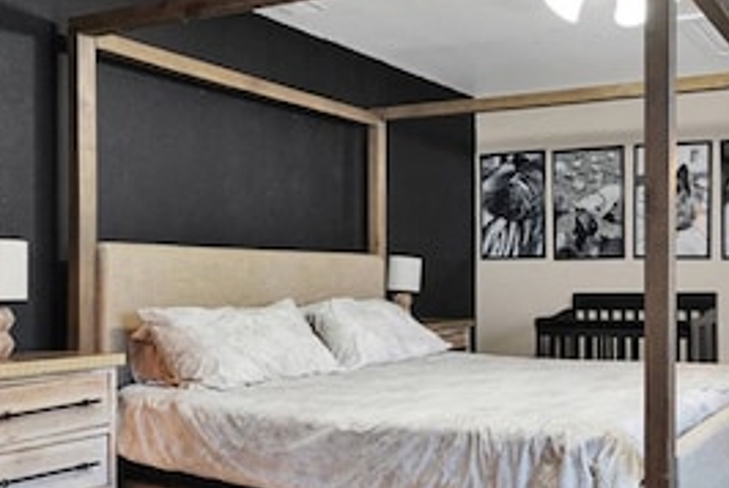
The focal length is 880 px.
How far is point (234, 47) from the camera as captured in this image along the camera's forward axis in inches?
178

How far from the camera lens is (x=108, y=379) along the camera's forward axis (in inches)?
130

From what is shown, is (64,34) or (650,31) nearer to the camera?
(650,31)

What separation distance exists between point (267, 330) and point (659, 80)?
2124 millimetres

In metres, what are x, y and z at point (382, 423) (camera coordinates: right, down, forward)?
(0.07, 0.56, 2.77)

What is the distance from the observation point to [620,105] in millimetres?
5930

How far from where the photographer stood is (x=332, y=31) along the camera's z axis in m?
4.96

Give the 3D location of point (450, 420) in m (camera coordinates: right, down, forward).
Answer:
(0.27, 0.54, 2.67)

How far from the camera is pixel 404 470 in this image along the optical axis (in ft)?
8.76

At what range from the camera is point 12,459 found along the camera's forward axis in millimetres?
3000

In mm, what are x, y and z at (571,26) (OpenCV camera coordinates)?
(1095, -1148, 4500)

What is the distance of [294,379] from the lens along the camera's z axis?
3.71 m

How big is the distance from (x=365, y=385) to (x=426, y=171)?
274 cm

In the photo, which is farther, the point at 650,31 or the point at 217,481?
the point at 217,481

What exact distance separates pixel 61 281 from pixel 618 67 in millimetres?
3510

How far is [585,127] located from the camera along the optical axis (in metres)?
6.09

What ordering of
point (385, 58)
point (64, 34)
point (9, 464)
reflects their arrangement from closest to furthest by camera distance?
1. point (9, 464)
2. point (64, 34)
3. point (385, 58)

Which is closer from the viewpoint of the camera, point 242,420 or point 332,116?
point 242,420

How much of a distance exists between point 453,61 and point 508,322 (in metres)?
1.98

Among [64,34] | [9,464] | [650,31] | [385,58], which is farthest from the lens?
[385,58]

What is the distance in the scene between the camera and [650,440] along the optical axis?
222cm

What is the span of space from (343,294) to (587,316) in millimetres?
1955

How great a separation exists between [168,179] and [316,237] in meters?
1.06
